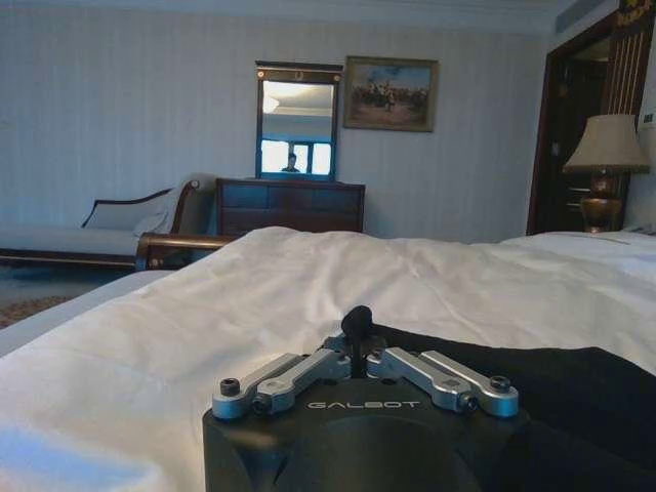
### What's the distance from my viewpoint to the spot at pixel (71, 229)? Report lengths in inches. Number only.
127.7

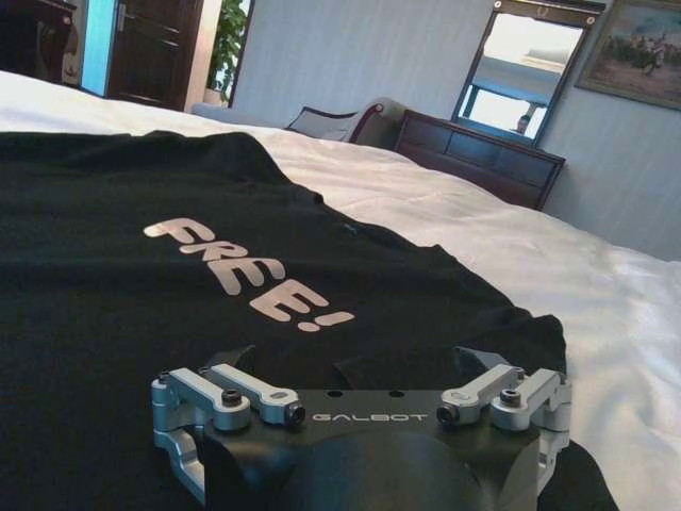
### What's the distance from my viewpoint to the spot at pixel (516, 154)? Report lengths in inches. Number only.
109.9

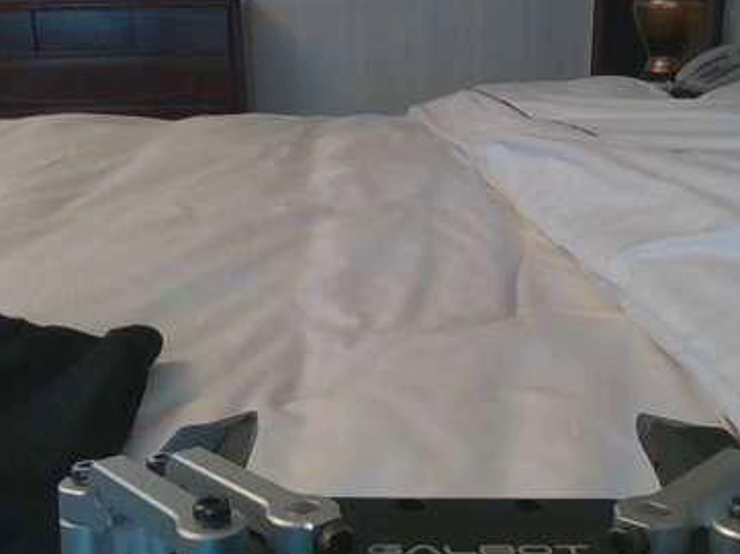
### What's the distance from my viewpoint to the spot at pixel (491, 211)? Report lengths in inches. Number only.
36.0

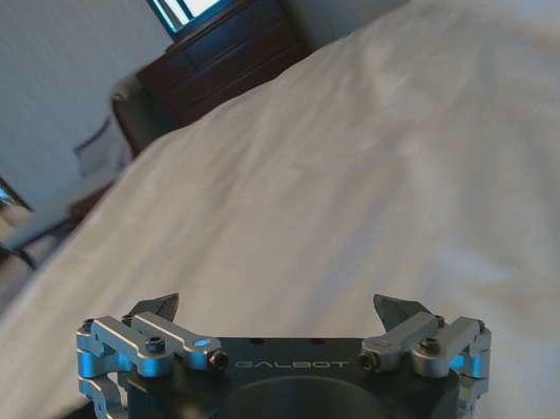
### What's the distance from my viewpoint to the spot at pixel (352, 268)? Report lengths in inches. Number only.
16.2

